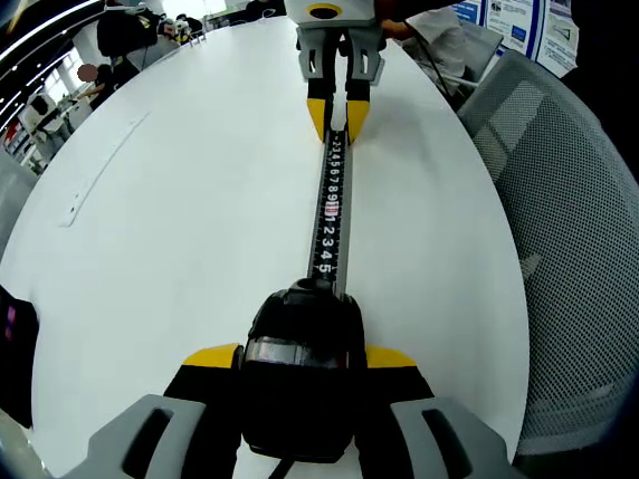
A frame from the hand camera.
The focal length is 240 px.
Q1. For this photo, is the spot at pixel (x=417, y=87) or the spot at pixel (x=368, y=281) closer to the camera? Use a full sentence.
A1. Of the spot at pixel (x=417, y=87) and the spot at pixel (x=368, y=281), the shallower in depth is the spot at pixel (x=368, y=281).

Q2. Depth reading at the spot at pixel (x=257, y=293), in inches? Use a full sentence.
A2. The range from the camera to the spot at pixel (x=257, y=293) is 6.7 inches.

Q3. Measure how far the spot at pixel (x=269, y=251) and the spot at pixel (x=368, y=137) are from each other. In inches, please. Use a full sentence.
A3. Between the spot at pixel (x=269, y=251) and the spot at pixel (x=368, y=137), the distance is 6.8 inches.

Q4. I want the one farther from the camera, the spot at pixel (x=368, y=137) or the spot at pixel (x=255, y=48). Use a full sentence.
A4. As for the spot at pixel (x=368, y=137) and the spot at pixel (x=255, y=48), the farther away is the spot at pixel (x=255, y=48).

